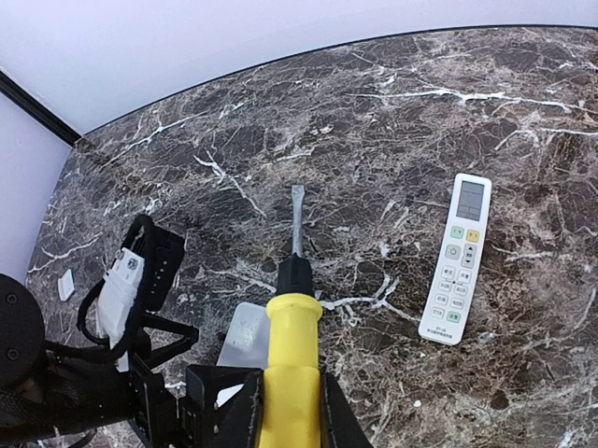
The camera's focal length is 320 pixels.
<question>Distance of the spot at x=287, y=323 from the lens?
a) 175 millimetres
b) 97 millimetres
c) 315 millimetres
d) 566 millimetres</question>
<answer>b</answer>
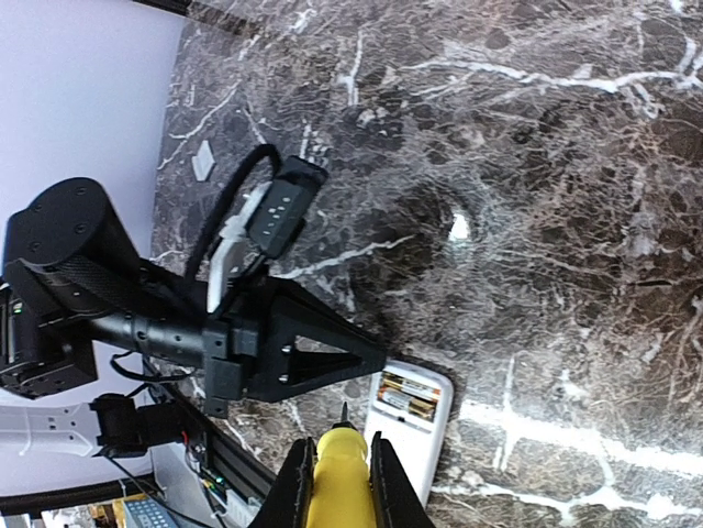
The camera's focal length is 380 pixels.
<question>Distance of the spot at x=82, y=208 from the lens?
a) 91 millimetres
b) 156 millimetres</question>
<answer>b</answer>
